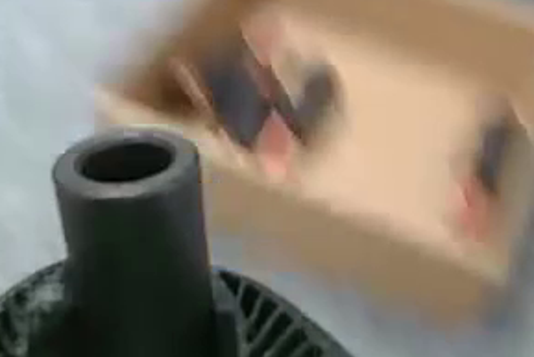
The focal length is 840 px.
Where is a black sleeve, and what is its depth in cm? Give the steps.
Position in the image: (137, 267)
Endpoints: (67, 280), (212, 265)
Span in the image = sqrt((212 - 67)^2 + (280 - 265)^2) = 146 px
True span ≈ 2.1 cm
Distance from the camera = focal length * true span / span in the image = 840 * 2.1 / 146 = 12.1 cm
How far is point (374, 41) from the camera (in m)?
0.40
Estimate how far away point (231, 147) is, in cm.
34.3
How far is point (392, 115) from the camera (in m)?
0.37
